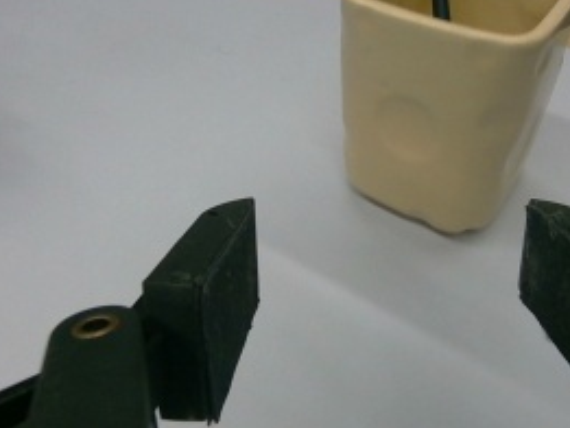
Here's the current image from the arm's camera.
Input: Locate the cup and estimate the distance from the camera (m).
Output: (457,81), 0.163 m
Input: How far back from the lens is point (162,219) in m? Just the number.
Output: 0.260
